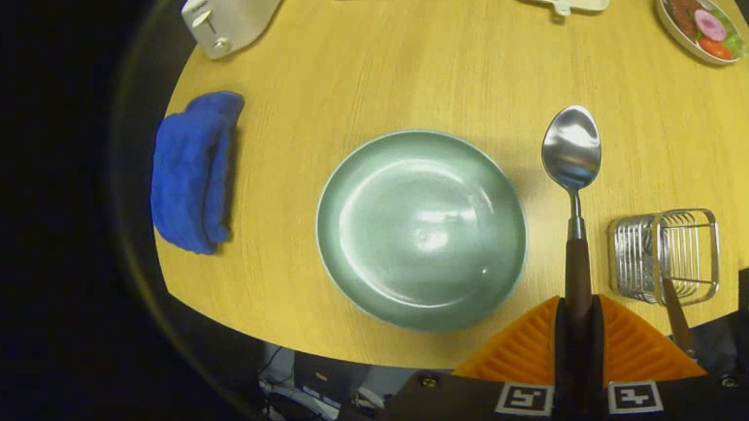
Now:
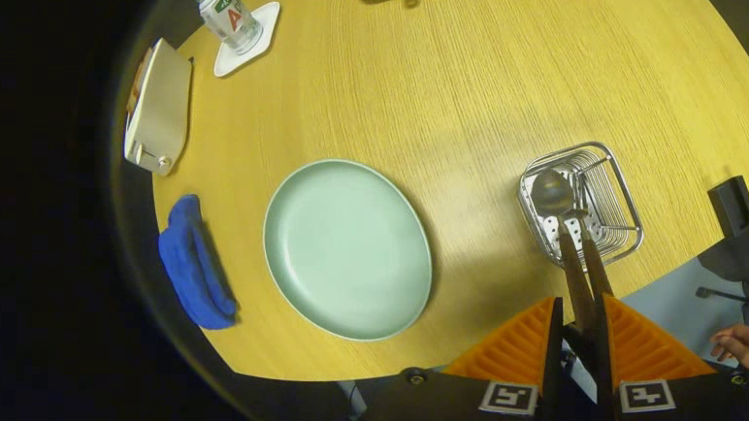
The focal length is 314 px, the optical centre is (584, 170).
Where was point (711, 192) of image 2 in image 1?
[741, 272]
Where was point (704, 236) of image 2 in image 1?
[722, 305]
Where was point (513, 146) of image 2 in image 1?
[615, 190]
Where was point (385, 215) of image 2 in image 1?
[482, 213]
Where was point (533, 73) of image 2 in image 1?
[645, 131]
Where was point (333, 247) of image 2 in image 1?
[403, 224]
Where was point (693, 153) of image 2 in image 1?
[738, 238]
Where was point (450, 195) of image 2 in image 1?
[549, 215]
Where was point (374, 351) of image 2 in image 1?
[396, 341]
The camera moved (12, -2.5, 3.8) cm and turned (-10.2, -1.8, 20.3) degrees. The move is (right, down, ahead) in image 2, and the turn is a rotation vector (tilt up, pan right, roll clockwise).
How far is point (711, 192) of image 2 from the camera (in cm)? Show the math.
Same point in image 1: (741, 272)
Lens distortion: too large to triangulate
Estimated depth ~ 38.9 cm
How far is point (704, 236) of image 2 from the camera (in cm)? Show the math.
Same point in image 1: (722, 305)
Lens distortion: too large to triangulate
Estimated depth ~ 37.9 cm
